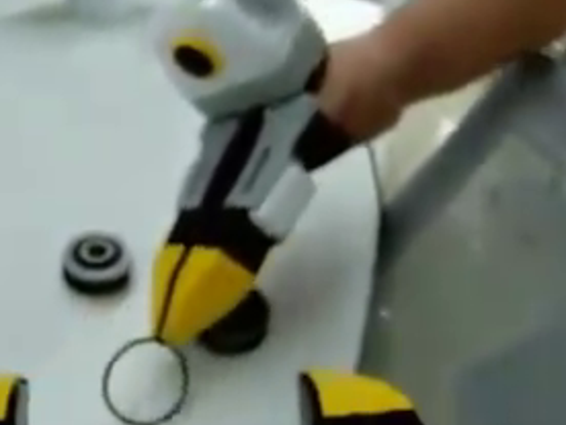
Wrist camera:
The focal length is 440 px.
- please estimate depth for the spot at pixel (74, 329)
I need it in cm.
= 21.7
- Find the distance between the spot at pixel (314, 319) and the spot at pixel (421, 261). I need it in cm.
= 12.3
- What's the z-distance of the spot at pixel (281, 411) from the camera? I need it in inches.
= 8.4
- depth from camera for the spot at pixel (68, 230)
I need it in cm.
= 27.9
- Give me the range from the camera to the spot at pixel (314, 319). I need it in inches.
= 10.6
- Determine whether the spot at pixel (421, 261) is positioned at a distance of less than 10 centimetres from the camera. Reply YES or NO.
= NO
